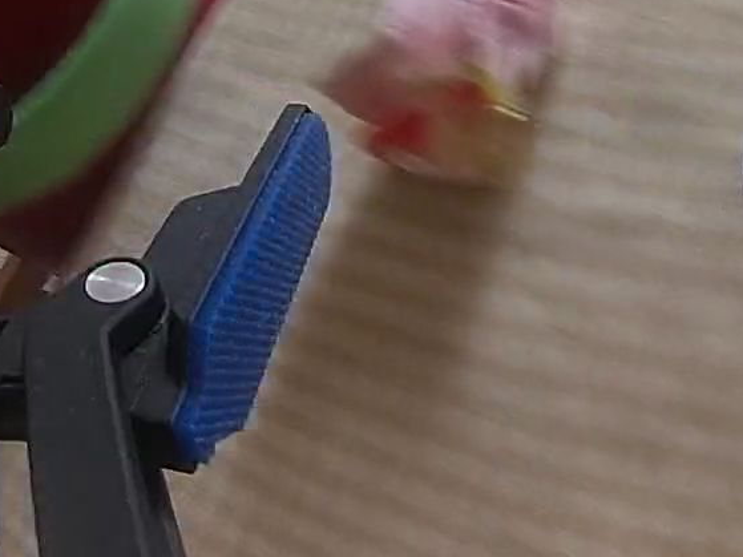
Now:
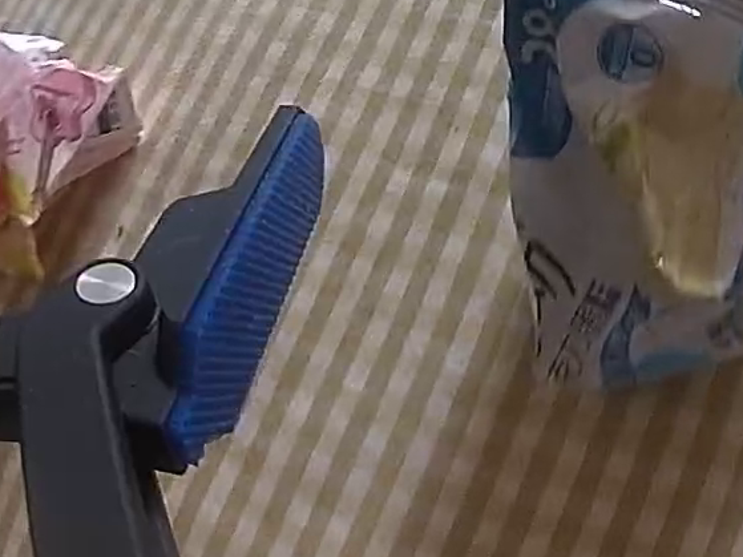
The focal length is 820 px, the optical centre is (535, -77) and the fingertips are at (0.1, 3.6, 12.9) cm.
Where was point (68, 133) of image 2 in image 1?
[535, 39]
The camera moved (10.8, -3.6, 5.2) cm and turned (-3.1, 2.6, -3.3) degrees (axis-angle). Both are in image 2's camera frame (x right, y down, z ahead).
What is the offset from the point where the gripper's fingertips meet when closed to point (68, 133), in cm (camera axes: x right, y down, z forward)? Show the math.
In image 1: (535, 39)
Lens distortion: too large to triangulate
Depth by eye ≈ 18.6 cm
Right of the camera ≈ -12.3 cm
Down from the camera ≈ 5.5 cm
Offset = (right, down, depth) − fingertips = (-12.3, 5.5, 18.6) − (0.1, 3.6, 12.9) = (-12.4, 1.9, 5.7) cm
If I closed now, would that point be between the fingertips? no
